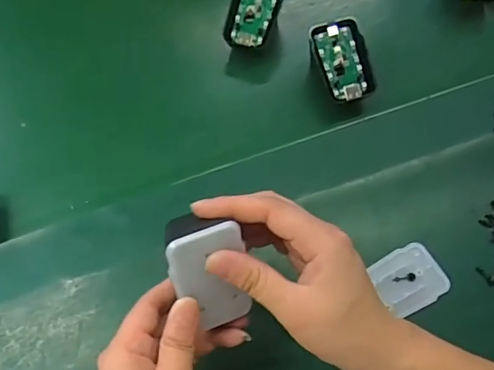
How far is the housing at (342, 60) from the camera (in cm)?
41.8
